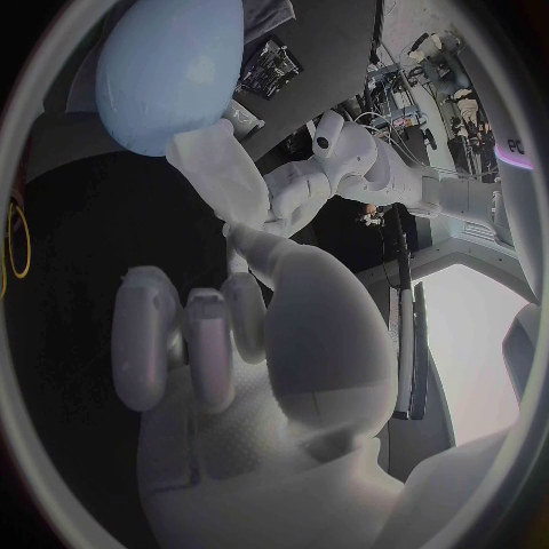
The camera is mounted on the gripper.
1. How much distance separates the camera from the spot at column 265, row 133?
53 cm
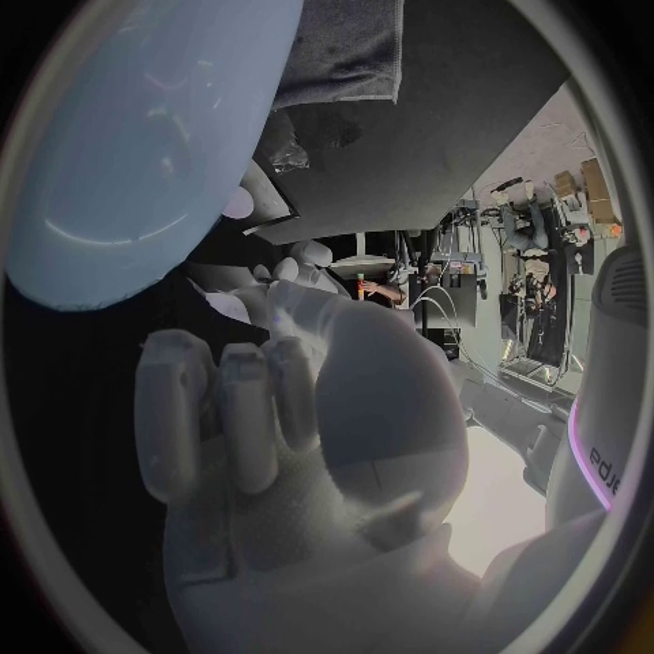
2. How much distance separates the camera from the spot at column 369, row 199?
41 cm
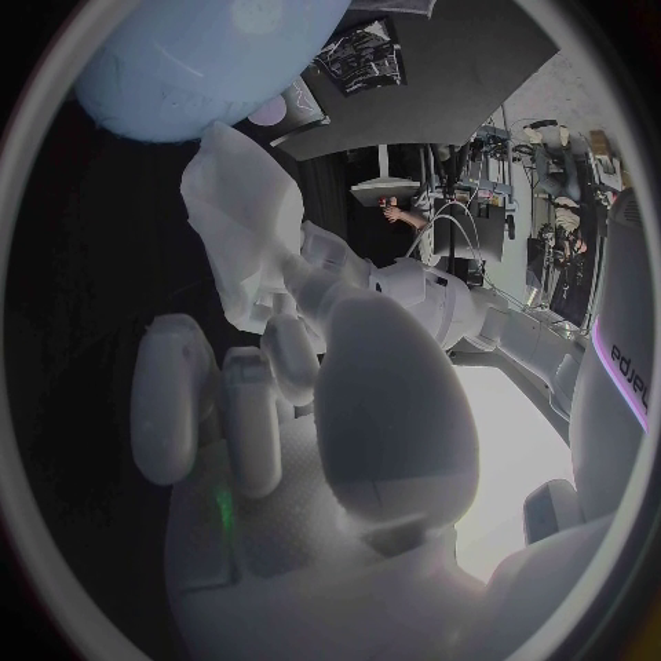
3. How much distance separates the camera from the spot at column 197, row 281?
58 cm
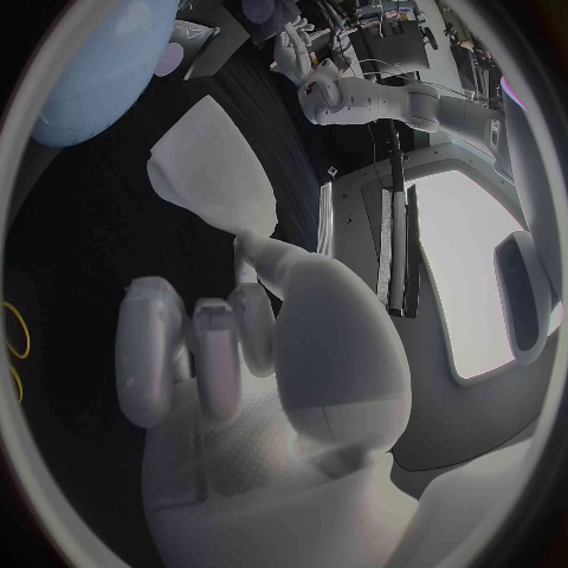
4. How much distance separates the camera from the spot at column 391, row 241?
43 cm
